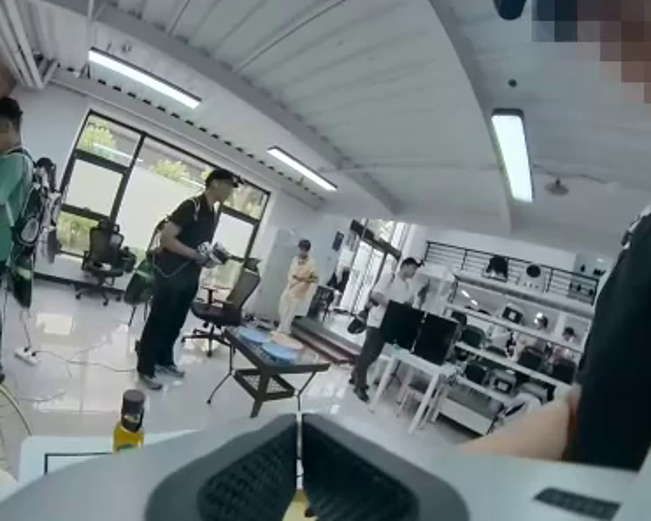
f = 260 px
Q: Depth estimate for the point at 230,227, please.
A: I'd say 184.3 in.
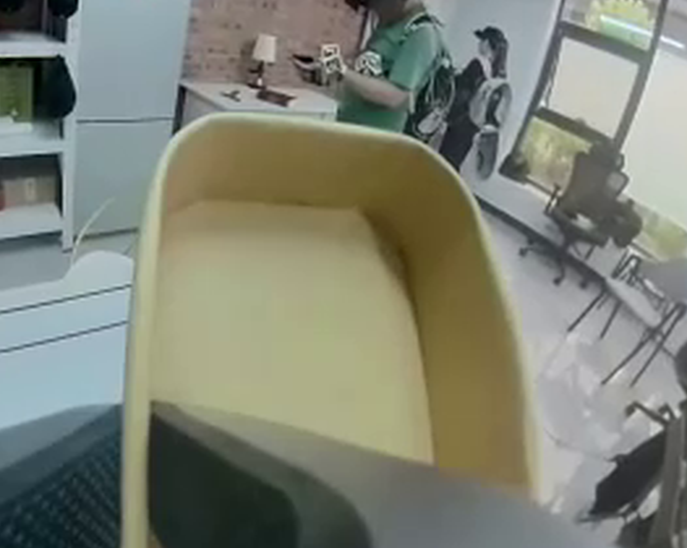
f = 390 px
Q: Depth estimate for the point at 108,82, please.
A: I'd say 52.4 in.
